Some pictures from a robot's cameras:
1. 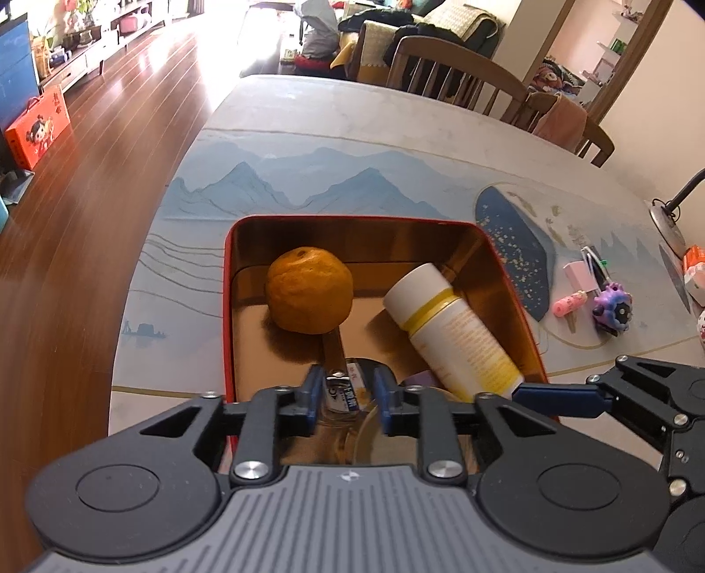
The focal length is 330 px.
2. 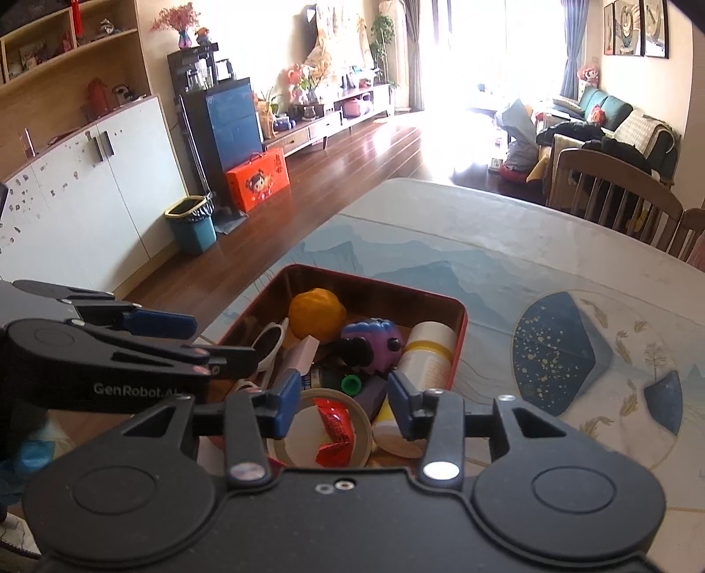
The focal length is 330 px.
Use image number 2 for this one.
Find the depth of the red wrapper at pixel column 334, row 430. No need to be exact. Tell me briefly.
I'd estimate 21 cm.
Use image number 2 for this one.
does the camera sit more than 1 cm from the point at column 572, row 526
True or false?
true
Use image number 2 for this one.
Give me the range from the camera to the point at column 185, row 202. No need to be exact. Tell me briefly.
177 cm from the camera.
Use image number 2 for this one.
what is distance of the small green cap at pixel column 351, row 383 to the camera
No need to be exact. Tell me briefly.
I'd estimate 27 cm.
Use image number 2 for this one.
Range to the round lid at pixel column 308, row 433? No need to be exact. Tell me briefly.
23 cm, roughly.
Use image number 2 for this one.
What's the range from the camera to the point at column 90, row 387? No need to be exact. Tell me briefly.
I'd say 8 cm.
